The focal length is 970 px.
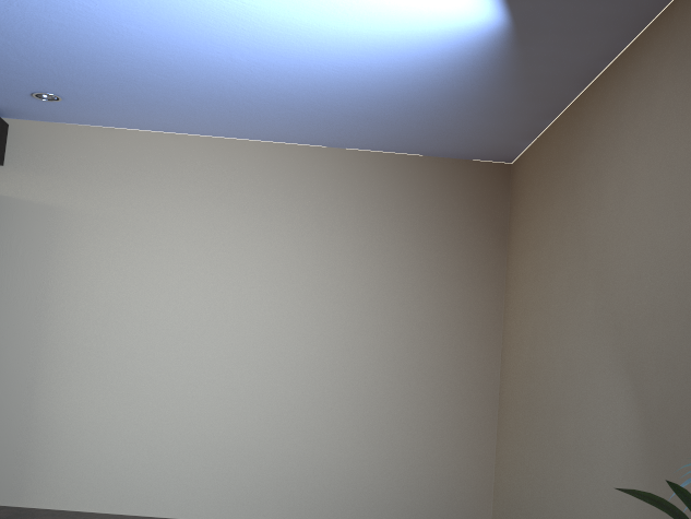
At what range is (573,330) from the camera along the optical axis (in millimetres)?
5754

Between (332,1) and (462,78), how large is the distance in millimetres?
1301

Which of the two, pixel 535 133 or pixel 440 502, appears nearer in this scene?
pixel 535 133

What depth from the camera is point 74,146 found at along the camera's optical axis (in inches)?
306

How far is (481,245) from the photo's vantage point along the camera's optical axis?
7852 mm

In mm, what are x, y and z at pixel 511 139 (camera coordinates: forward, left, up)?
(7215, -1237, 895)

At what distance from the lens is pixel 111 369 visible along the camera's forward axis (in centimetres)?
757

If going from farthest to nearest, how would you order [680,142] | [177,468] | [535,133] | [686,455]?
1. [177,468]
2. [535,133]
3. [680,142]
4. [686,455]

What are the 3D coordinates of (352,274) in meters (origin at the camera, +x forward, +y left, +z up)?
(7.76, -0.05, -0.12)

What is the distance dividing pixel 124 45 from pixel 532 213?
312 cm

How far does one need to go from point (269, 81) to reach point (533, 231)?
2202 mm

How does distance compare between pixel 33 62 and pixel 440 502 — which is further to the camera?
pixel 440 502

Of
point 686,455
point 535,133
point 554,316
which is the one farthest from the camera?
point 535,133

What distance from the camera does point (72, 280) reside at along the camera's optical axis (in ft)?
25.1

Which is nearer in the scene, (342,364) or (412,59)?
(412,59)

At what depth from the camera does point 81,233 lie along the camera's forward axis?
303 inches

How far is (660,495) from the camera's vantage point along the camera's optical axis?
4205 mm

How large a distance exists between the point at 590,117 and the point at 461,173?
220cm

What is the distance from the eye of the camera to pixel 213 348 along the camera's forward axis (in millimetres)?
7632

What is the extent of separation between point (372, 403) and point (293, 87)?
265 cm

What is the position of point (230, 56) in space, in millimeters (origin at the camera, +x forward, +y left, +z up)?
(5852, 694, 1229)

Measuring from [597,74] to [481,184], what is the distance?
2.32 meters

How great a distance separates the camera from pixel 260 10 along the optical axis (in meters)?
5.09
